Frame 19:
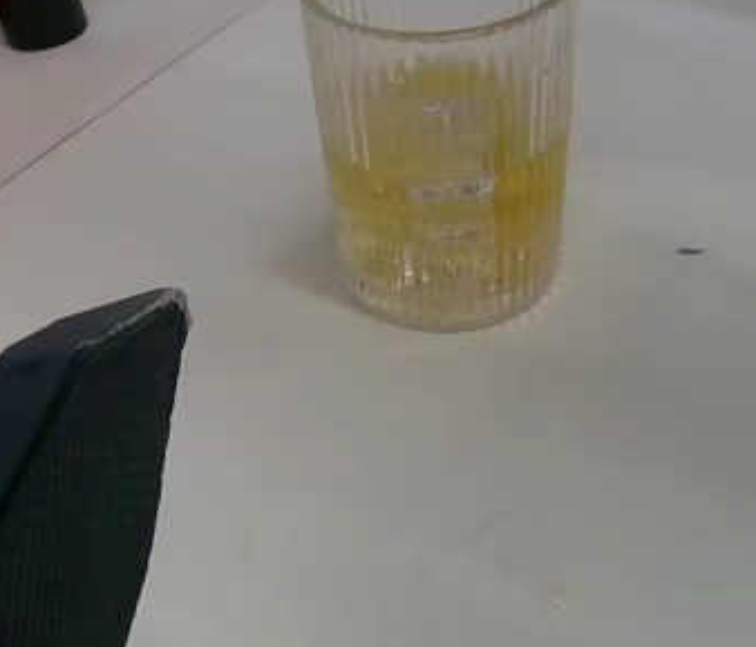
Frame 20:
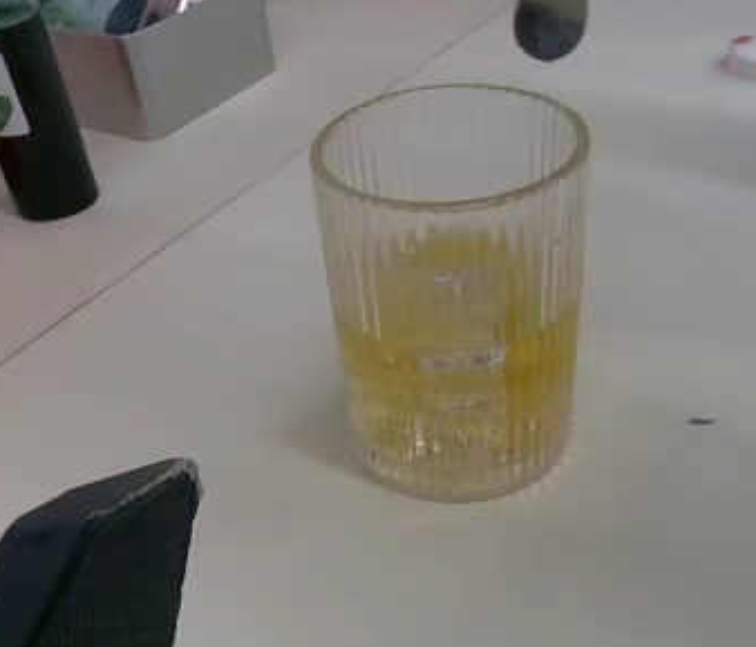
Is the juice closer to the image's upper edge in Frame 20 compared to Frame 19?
No

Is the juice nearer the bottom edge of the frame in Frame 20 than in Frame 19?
Yes

